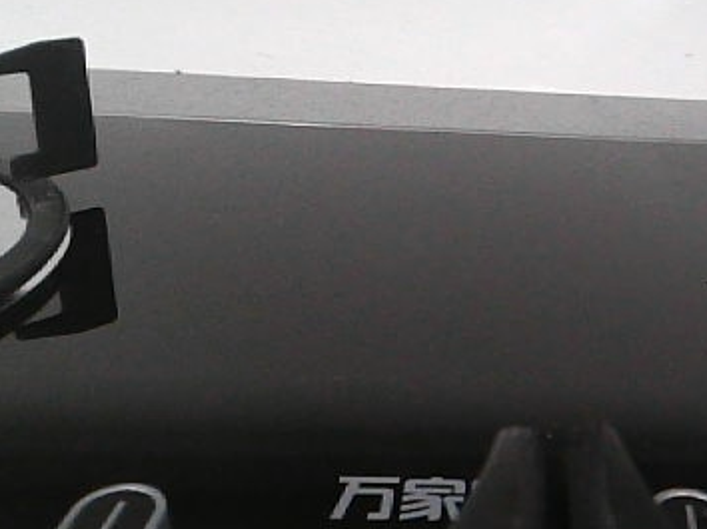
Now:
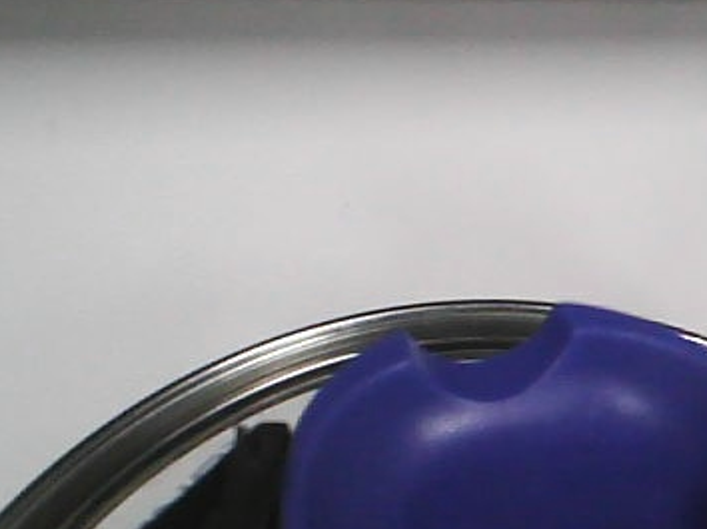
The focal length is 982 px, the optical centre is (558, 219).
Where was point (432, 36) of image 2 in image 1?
out of view
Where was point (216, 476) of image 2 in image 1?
on the gripper
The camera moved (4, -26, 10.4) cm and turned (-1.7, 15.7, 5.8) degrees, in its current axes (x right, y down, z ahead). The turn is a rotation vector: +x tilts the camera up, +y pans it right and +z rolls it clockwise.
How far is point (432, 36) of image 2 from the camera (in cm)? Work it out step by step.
Same point in image 1: out of view, so can't triangulate
Estimated depth ~ 38.6 cm
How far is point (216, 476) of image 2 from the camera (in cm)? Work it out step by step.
Same point in image 1: it moves with the camera, so can't triangulate
Estimated depth ~ 9.7 cm
